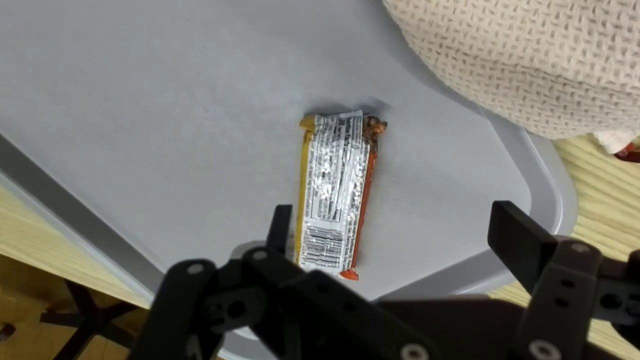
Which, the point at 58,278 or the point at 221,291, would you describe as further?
the point at 58,278

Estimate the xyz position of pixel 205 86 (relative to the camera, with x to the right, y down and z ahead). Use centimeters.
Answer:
(-7.0, -5.3, 21.8)

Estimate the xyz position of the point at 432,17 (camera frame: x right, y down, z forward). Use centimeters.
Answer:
(4.7, -6.9, 15.8)

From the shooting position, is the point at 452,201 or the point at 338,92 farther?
the point at 452,201

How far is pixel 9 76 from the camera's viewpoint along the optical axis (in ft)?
0.753

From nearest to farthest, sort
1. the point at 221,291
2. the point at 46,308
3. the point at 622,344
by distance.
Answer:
the point at 221,291 < the point at 622,344 < the point at 46,308

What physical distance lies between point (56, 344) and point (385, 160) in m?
2.121

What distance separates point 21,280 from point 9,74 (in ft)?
5.717

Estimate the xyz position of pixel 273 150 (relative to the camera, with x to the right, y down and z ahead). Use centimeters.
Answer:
(-3.2, -1.6, 23.4)

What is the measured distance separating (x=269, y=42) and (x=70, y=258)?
0.257 m

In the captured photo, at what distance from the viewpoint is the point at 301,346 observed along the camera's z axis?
94 millimetres

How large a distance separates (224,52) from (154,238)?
0.161 m

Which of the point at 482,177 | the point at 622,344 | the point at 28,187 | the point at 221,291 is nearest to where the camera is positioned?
the point at 221,291

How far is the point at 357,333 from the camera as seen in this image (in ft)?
0.243

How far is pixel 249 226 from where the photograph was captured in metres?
0.267

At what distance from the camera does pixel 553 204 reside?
0.217 meters

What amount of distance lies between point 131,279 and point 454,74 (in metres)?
0.274

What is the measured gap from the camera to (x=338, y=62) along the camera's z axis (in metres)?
0.202

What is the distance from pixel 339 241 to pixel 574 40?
157 millimetres

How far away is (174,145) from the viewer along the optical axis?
0.787 feet

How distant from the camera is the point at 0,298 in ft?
5.240

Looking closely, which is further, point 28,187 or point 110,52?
point 28,187

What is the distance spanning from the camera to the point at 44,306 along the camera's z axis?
1584mm
